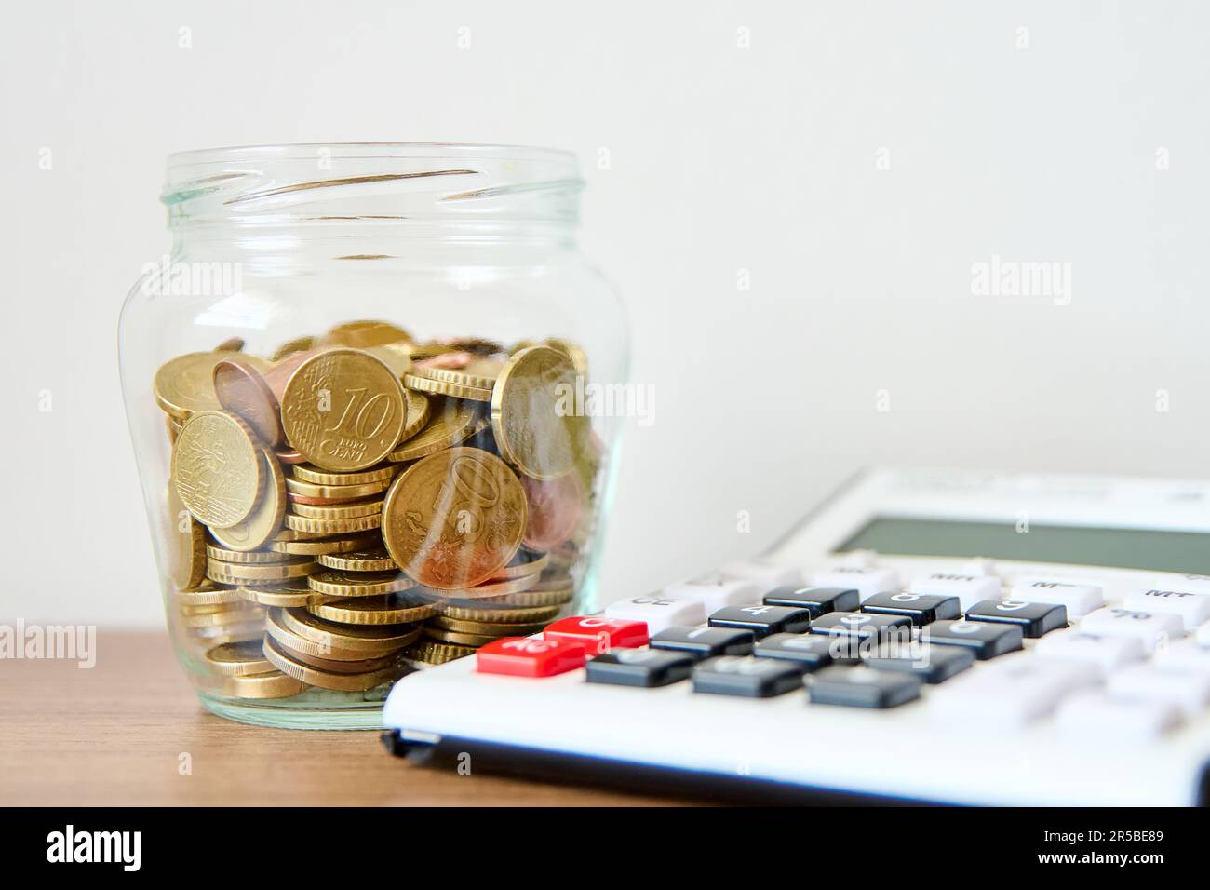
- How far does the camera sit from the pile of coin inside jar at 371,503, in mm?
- That's 296 mm.
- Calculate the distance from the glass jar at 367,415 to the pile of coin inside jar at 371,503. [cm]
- Around 1.3 cm, point to point.
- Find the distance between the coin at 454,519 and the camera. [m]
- 0.302 m from the camera.
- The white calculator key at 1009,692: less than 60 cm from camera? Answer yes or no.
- Yes.
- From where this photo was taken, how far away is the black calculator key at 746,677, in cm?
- 26.0 cm, roughly.
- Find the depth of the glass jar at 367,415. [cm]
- It's about 29.6 cm away.
